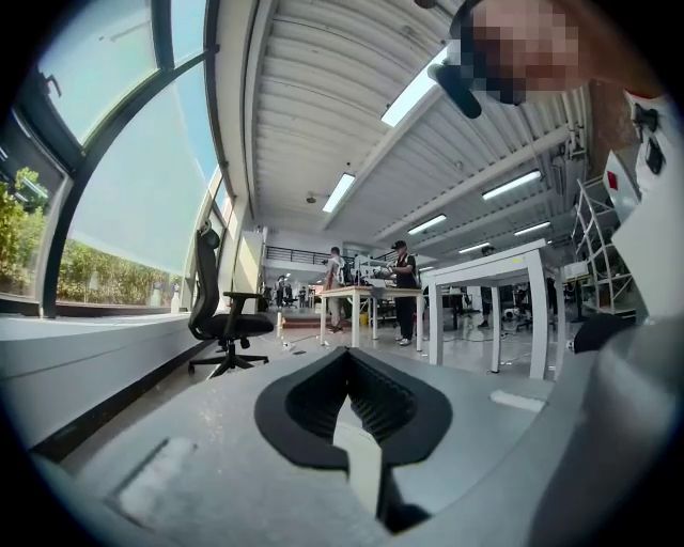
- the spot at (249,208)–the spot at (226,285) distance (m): 1.80
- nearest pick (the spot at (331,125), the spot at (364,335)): spot at (331,125)
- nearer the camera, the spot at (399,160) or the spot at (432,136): spot at (432,136)
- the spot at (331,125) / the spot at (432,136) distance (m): 1.41
